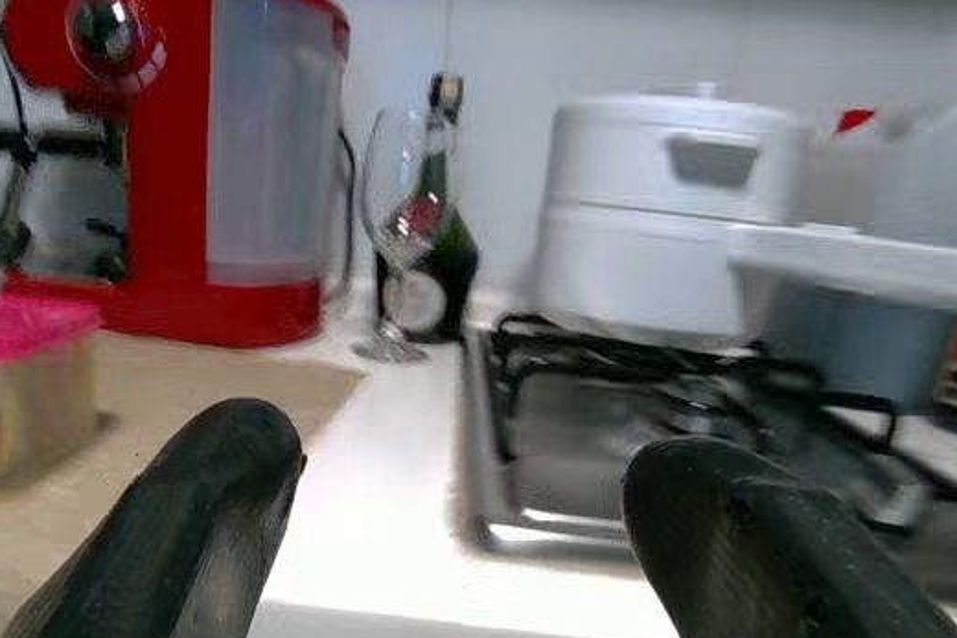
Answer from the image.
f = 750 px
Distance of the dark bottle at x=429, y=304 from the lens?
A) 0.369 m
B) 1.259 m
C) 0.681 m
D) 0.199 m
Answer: C)
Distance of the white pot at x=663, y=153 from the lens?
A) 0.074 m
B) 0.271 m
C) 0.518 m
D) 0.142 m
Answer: C)
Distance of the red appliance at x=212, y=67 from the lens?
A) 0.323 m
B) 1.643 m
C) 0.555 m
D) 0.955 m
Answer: C)
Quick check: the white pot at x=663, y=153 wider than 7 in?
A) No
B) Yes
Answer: A)
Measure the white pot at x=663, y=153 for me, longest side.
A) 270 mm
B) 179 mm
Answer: B)
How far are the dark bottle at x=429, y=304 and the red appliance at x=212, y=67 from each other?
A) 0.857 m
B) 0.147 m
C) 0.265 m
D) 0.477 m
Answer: C)
